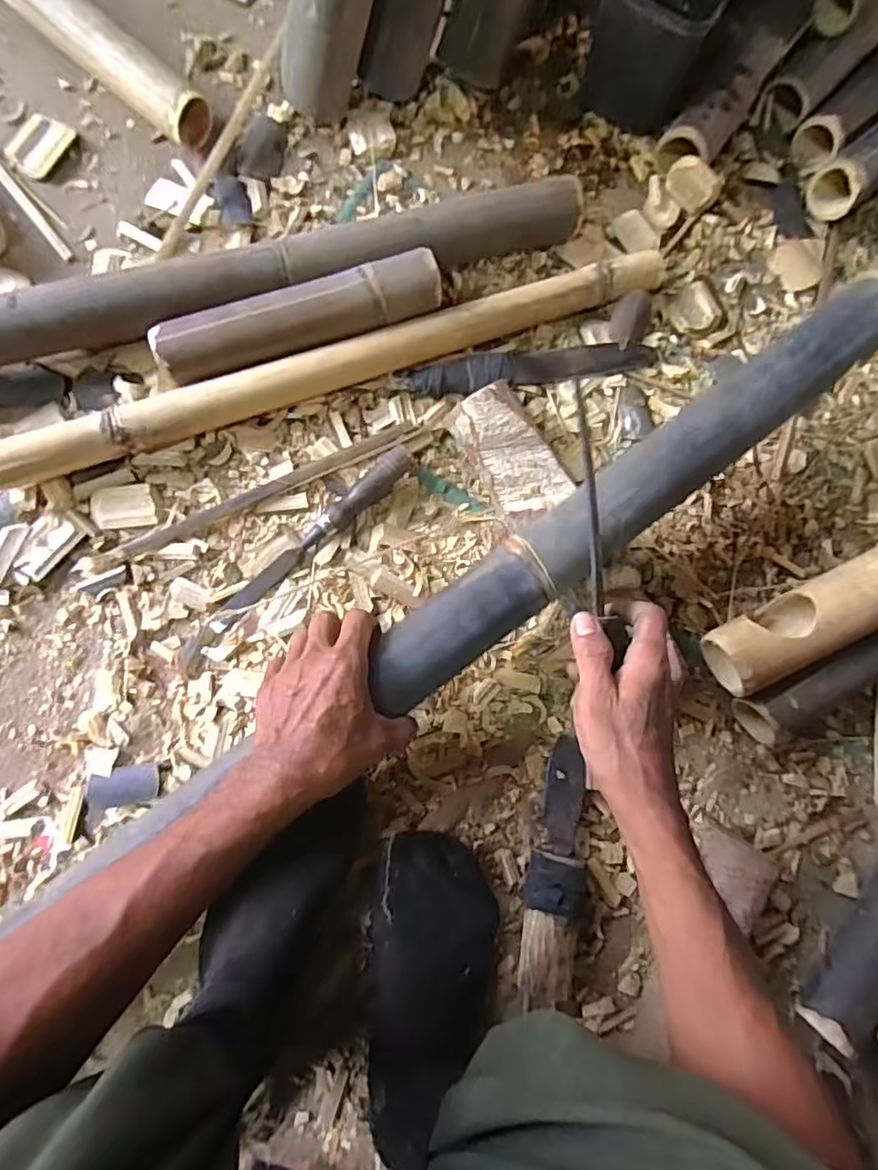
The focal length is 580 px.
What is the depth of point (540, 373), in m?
0.581
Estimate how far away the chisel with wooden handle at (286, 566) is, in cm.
54.0
